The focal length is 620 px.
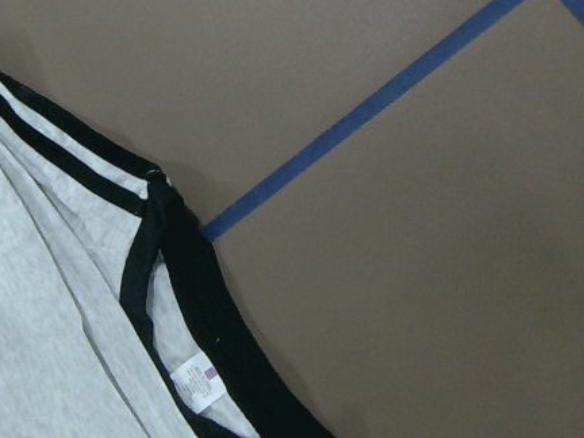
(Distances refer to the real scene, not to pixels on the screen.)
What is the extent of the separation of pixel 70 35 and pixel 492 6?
9.59 inches

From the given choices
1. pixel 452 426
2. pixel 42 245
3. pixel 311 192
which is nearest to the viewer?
pixel 452 426

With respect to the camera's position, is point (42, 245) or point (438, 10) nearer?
point (438, 10)

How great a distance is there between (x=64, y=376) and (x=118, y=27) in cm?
20.4

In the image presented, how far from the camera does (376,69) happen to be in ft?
1.05

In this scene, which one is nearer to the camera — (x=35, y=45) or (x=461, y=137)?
(x=461, y=137)

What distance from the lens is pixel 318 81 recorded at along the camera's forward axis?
328mm

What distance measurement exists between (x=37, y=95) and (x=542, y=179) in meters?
0.29

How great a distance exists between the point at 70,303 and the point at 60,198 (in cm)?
6.1

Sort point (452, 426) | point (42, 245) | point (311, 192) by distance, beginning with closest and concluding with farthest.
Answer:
point (452, 426) → point (311, 192) → point (42, 245)

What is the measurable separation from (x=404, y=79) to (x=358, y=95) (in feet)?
0.08

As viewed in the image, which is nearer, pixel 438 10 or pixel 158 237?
pixel 438 10

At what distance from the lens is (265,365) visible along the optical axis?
1.084 feet

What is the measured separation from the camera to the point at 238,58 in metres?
0.34

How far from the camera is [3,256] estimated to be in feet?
1.23

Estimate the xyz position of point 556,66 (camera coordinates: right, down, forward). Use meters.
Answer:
(0.127, -0.073, 0.295)

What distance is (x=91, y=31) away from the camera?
14.60 inches

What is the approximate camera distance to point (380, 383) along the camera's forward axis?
0.31 m

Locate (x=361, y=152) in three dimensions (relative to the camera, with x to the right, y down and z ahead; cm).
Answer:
(3.6, -3.5, 32.0)

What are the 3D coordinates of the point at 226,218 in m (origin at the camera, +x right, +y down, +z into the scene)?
(-0.035, 0.000, 0.341)

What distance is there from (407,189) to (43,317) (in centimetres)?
22.0

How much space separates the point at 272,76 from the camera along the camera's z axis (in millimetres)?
336

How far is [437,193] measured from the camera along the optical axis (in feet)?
1.01
